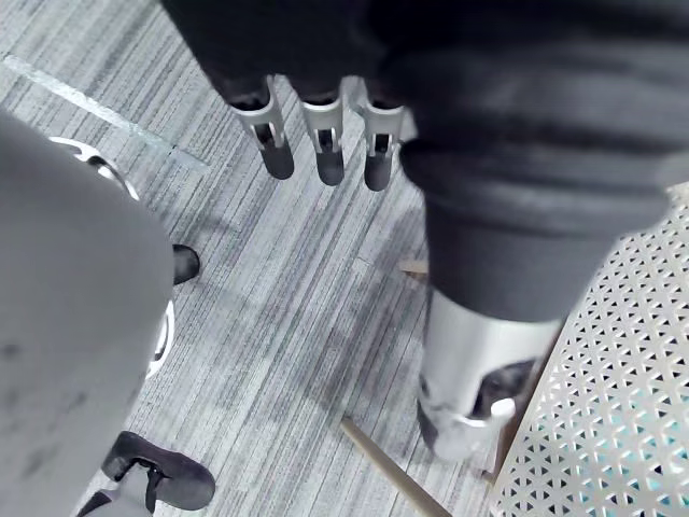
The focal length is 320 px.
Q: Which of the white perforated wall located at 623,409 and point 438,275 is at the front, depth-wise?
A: Point 438,275.
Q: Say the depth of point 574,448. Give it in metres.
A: 0.248 metres.
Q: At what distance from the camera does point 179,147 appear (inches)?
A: 22.1 inches.
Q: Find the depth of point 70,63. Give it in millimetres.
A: 504 millimetres.
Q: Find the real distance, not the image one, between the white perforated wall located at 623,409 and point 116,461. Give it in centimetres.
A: 57.3 centimetres.
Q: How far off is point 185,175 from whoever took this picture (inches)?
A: 22.2 inches.
